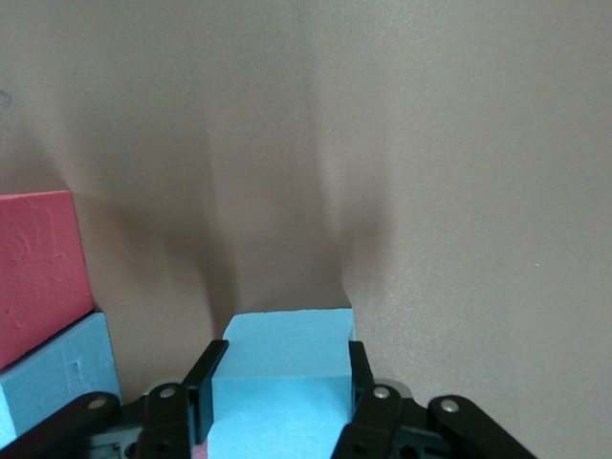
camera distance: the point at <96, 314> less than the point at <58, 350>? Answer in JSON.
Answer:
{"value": false}
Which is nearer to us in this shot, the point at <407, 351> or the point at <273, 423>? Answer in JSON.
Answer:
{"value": "point at <273, 423>"}
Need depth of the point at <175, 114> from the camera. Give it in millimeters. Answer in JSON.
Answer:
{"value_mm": 167}
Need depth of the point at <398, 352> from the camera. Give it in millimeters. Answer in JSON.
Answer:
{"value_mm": 185}
